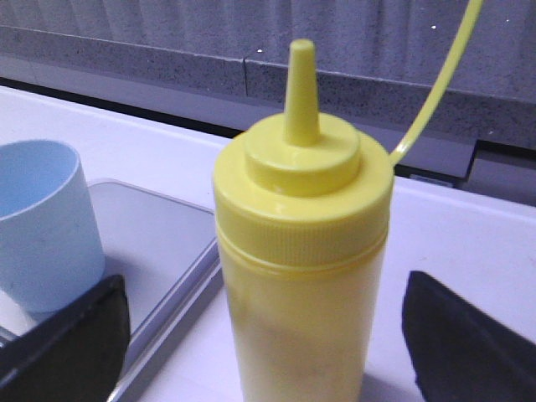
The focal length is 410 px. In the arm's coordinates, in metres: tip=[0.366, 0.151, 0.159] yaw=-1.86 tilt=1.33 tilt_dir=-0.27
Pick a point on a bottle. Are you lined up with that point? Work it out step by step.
Bottle: at (301, 252)
Going straight down, the gripper lands: below the picture
Error right in the picture ≈ 0.008 m
Error up in the picture ≈ 0.018 m
Picture right, in the arm's axes = (cos(yaw), sin(yaw)) = (cos(-1.86), sin(-1.86)) = (-0.285, -0.958)
Picture up, in the arm's axes = (-sin(yaw), cos(yaw)) = (0.958, -0.285)
Move = error right × picture right + error up × picture up = 0.008 × (-0.285, -0.958) + 0.018 × (0.958, -0.285) = (0.015, -0.013) m
New position = tip + move = (0.366, 0.151) + (0.015, -0.013) = (0.381, 0.138) m
Length of the move = √(0.015² + (-0.013)²) = 0.01985 m
Lined up (within 0.02 m)? 0.01985 < 0.02, so yes
